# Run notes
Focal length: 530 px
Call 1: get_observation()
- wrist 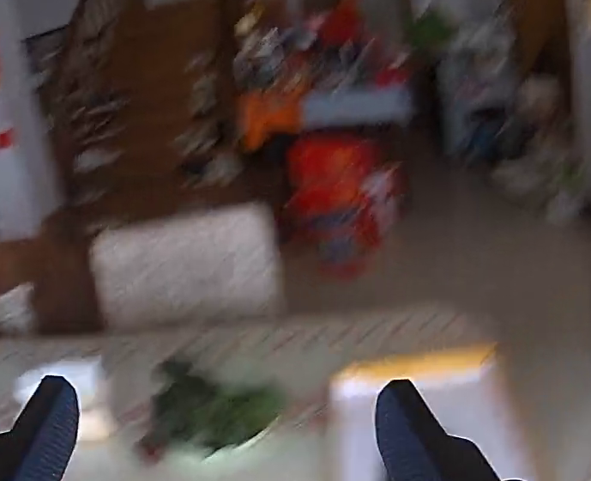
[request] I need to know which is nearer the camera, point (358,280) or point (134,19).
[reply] Looks like point (358,280).
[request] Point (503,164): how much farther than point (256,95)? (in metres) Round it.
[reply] Point (503,164) is farther by 0.8 m.
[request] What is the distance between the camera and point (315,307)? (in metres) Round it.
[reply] About 2.5 m.
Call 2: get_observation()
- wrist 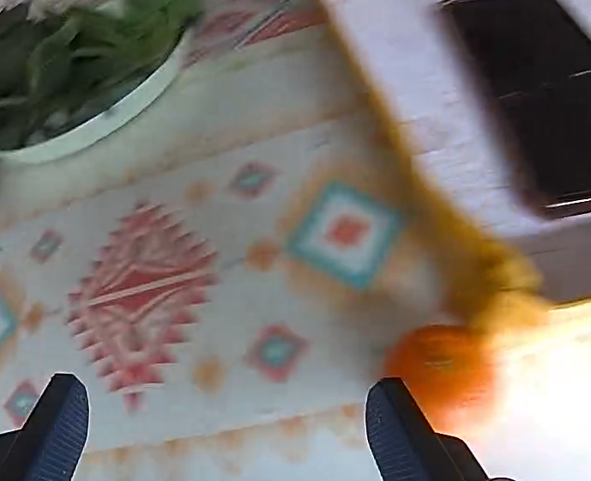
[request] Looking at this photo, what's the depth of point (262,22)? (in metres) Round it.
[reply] It's roughly 0.3 m from the lens.
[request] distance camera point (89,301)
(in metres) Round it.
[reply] Roughly 0.2 m from the viewpoint.
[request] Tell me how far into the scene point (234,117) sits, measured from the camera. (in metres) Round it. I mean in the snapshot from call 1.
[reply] Around 3.0 m.
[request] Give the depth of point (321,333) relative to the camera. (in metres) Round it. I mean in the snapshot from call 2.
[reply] That's 0.2 m.
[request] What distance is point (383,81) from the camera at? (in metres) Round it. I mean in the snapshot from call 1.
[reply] Around 2.9 m.
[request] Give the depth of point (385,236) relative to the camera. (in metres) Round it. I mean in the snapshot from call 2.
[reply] The depth is 0.2 m.
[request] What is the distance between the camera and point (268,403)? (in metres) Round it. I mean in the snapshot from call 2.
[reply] The camera is 0.2 m from point (268,403).
